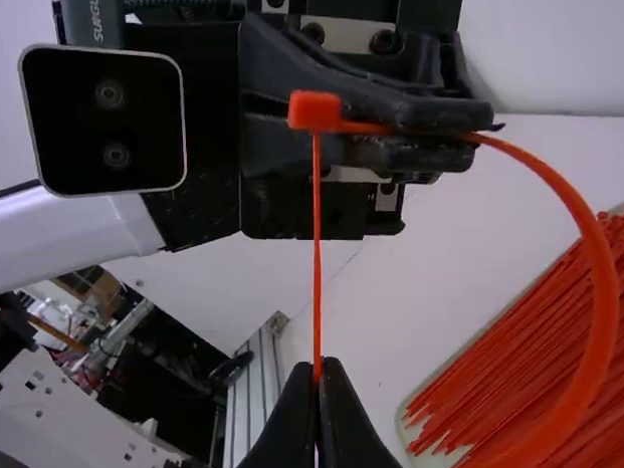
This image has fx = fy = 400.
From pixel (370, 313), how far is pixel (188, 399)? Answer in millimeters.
1727 millimeters
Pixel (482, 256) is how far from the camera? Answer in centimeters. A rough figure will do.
55 centimeters
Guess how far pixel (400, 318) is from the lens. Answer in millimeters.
599 millimeters
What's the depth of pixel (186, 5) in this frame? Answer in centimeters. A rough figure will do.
18 centimeters
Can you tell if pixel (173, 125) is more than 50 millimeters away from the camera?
Yep
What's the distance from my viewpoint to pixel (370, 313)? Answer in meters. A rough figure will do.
0.67 meters
